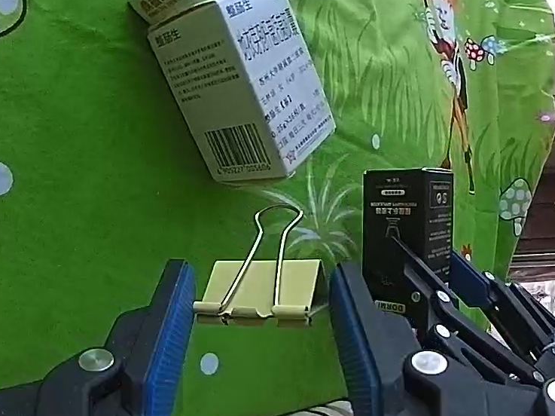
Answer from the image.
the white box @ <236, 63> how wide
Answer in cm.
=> About 5.5 cm.
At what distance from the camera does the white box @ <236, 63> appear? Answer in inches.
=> 6.1 in from the camera.
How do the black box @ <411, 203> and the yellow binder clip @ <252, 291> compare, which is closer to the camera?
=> It looks like the yellow binder clip is nearer.
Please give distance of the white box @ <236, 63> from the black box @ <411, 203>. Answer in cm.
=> My estimate is 12.5 cm.
